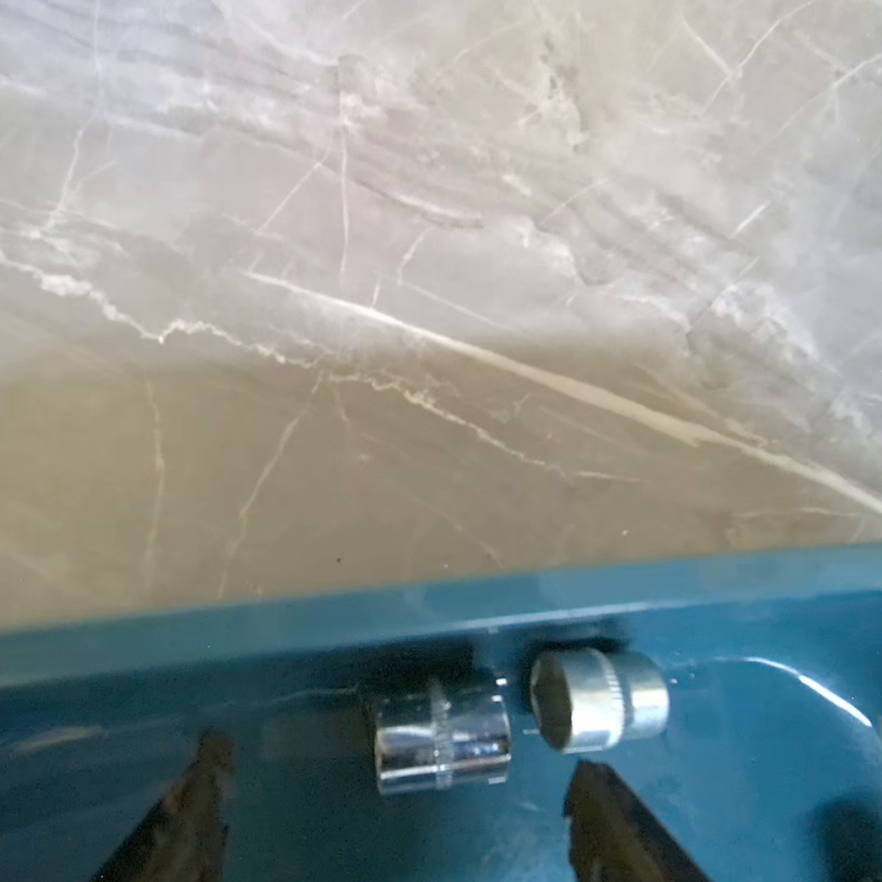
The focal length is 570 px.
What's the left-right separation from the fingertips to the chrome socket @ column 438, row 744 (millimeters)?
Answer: 9 mm right.
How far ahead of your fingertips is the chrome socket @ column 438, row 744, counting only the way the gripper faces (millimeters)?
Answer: 9 mm.
